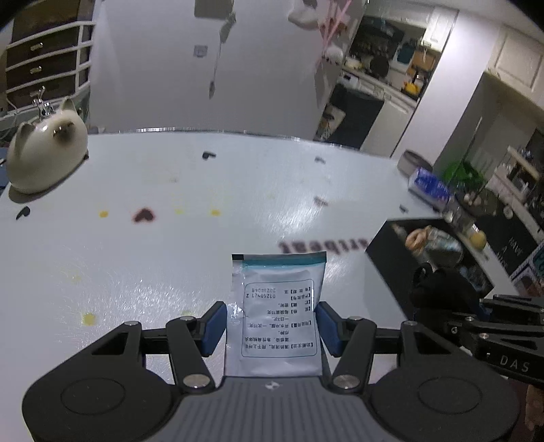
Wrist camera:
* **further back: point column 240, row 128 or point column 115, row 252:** Point column 240, row 128.
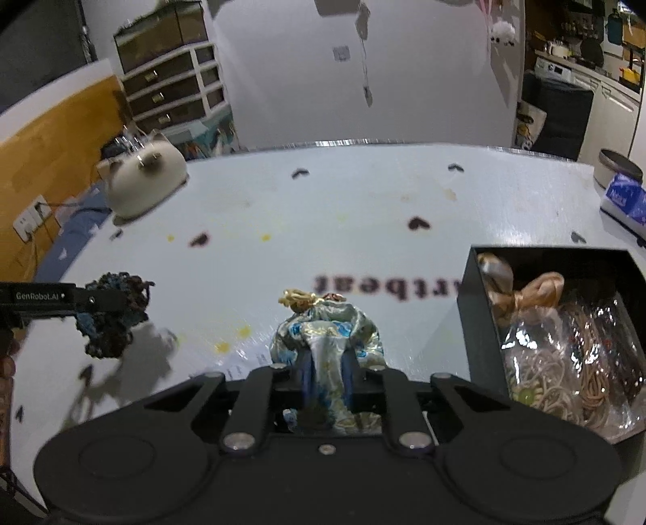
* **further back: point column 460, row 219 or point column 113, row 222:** Point column 113, row 222.
